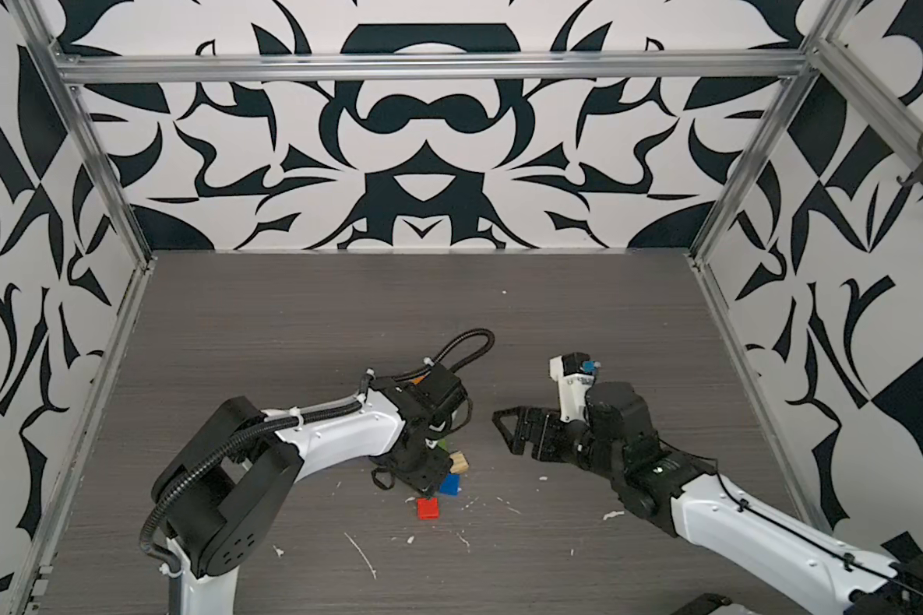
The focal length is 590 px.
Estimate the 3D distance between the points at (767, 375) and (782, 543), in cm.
68.1
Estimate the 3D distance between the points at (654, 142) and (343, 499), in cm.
83.9
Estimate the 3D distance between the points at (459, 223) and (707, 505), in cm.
77.5
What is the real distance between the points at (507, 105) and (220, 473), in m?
0.794
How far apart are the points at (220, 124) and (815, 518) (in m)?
1.186
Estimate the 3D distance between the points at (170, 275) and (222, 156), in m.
0.304
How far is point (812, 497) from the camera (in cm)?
95.2
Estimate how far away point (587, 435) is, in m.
0.733
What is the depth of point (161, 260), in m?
1.256
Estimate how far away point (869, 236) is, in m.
0.840
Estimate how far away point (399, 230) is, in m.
1.235
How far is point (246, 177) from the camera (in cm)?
114.7
